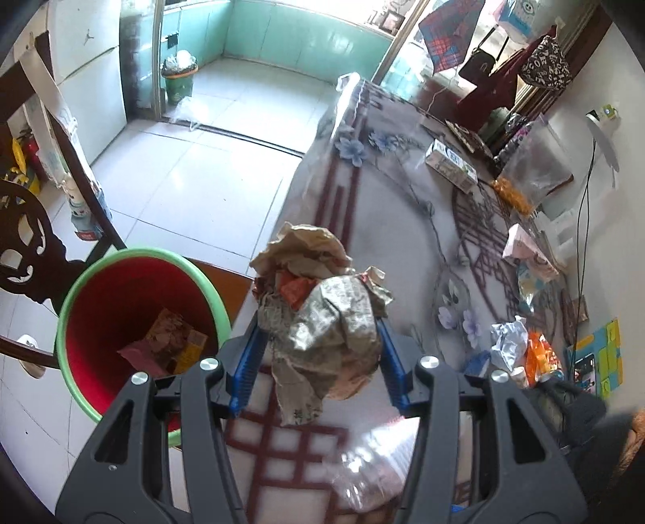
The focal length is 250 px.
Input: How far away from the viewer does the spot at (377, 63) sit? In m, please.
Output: 1.855 meters.
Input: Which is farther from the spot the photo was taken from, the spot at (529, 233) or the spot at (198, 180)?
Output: The spot at (198, 180).
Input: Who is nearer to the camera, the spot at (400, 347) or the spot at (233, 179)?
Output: The spot at (400, 347).
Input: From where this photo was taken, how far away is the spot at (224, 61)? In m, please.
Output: 1.853 meters.
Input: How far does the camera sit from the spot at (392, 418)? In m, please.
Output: 0.192 meters.
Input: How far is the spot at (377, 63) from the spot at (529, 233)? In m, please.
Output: 2.302 meters.
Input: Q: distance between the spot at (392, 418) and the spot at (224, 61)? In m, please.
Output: 2.913 meters.
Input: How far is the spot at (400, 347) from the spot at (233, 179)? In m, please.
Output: 1.260 meters.
